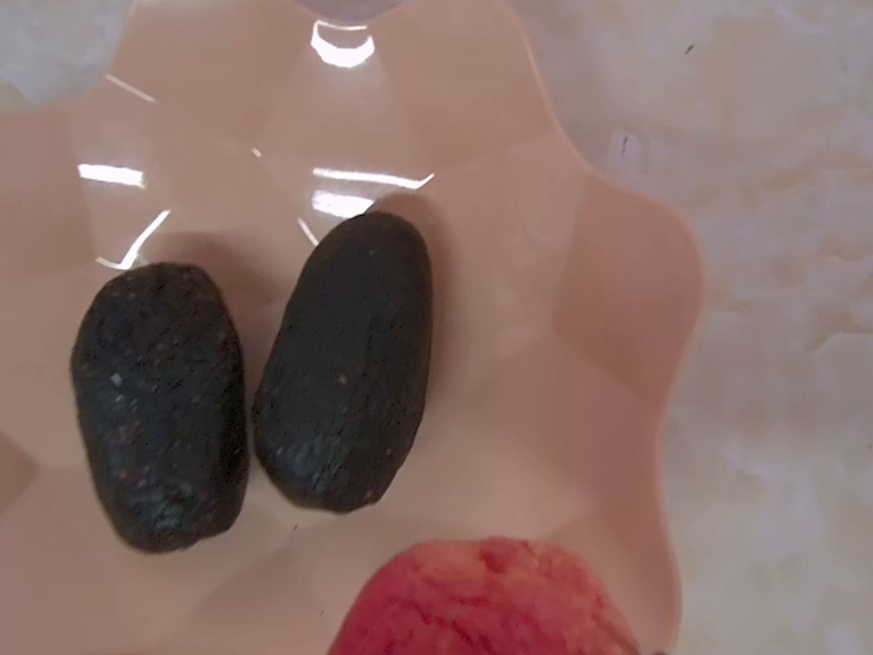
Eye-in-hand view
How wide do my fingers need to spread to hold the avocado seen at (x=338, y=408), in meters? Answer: About 0.048 m
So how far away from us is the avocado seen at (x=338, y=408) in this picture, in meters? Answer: About 0.186 m
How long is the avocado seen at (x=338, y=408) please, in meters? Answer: About 0.090 m
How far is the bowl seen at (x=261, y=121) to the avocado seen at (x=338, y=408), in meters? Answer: About 0.107 m
